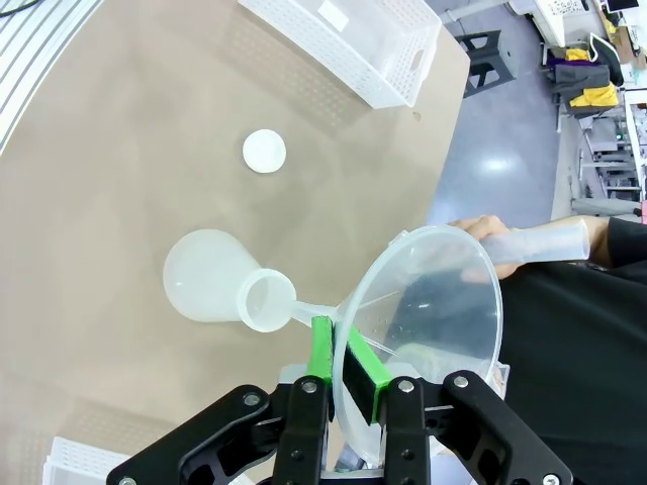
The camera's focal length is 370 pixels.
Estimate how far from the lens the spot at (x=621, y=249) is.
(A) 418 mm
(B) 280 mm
A
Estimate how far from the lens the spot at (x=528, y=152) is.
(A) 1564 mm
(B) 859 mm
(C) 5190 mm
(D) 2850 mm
D
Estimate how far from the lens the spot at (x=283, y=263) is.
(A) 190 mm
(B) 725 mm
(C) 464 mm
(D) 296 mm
C
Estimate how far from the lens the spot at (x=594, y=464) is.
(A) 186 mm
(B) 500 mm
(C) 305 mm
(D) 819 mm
C
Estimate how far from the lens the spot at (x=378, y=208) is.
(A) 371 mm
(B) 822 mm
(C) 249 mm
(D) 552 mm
D
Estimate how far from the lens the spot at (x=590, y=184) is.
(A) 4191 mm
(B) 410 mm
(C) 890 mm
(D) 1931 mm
A
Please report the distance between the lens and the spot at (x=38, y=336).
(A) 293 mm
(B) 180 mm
A
